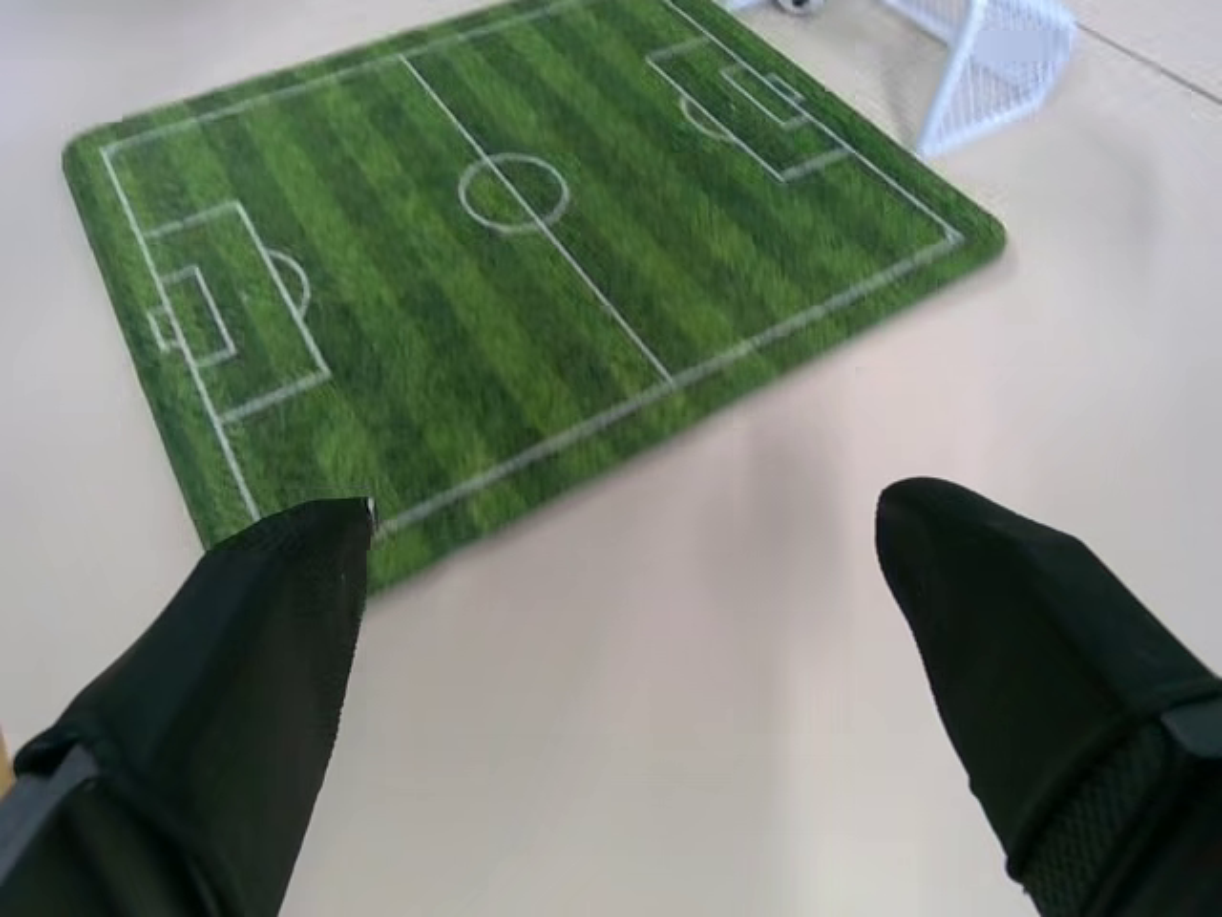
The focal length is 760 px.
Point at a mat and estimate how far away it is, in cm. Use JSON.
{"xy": [499, 249], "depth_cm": 20.8}
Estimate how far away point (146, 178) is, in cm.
22.4
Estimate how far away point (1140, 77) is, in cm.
25.1
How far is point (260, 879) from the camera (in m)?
0.066
